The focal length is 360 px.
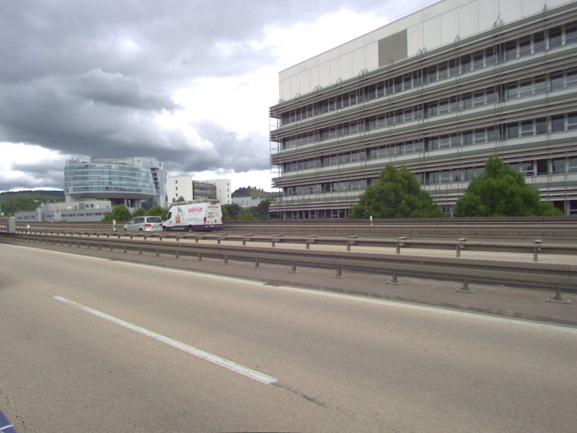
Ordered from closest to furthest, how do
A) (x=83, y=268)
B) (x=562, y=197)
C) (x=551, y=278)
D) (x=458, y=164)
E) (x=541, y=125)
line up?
(x=551, y=278) < (x=83, y=268) < (x=562, y=197) < (x=458, y=164) < (x=541, y=125)

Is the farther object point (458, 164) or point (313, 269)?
point (458, 164)

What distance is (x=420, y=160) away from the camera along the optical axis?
47231mm

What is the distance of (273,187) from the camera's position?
6644 centimetres

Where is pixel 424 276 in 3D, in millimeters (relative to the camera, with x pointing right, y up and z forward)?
(2891, -1250, 7897)

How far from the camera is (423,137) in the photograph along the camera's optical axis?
48236mm

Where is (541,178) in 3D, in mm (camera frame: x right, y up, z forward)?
(26459, 3919, 39822)

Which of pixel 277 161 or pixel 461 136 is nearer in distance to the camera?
pixel 461 136

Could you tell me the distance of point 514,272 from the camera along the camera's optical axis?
6.06 meters

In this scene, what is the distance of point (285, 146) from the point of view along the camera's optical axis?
65.0m

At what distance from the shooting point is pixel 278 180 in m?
64.3

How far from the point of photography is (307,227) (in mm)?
26411

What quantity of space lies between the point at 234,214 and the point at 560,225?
20.5 m

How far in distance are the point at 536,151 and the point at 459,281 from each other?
129 feet

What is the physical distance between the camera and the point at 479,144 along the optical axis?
43.7m

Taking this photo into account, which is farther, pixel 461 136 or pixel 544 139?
pixel 461 136

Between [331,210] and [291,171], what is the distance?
420 inches

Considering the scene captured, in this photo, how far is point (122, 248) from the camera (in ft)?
54.5

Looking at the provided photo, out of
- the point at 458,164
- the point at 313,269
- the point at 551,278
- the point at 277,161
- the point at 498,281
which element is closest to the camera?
the point at 551,278

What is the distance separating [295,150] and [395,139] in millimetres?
17797

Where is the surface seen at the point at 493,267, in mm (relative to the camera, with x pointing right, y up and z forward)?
(3375, -827, 6227)

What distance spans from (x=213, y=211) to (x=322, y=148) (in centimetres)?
3476

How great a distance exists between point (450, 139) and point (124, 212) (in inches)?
2280
